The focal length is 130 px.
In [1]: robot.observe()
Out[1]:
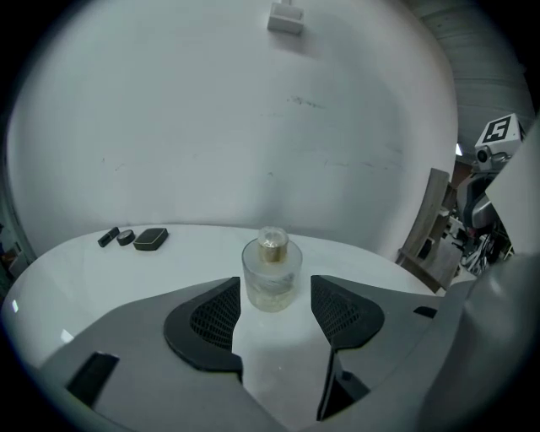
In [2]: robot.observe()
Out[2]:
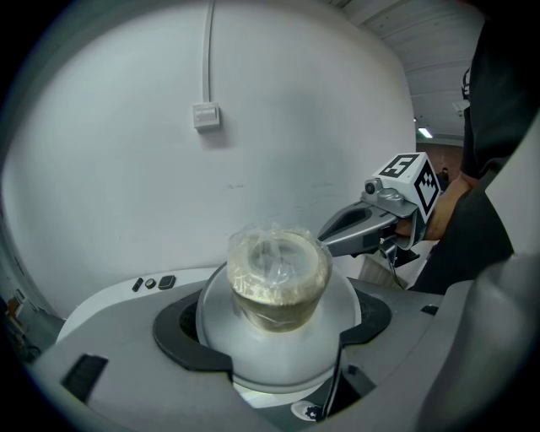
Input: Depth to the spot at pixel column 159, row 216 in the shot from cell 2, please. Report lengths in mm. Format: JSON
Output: {"result_mm": 414}
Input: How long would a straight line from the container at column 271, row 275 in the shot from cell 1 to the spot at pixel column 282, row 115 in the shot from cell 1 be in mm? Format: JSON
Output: {"result_mm": 332}
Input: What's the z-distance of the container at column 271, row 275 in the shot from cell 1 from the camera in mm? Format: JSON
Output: {"result_mm": 114}
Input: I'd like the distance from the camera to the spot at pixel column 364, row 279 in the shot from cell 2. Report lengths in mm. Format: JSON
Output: {"result_mm": 1046}
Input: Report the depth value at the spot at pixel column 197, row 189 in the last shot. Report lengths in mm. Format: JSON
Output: {"result_mm": 437}
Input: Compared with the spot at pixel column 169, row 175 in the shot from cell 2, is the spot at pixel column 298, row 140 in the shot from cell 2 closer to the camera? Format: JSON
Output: {"result": false}
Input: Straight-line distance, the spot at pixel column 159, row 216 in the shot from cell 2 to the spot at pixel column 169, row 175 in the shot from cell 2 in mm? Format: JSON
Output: {"result_mm": 168}
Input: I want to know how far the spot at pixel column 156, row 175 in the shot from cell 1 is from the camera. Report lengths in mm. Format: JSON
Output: {"result_mm": 252}
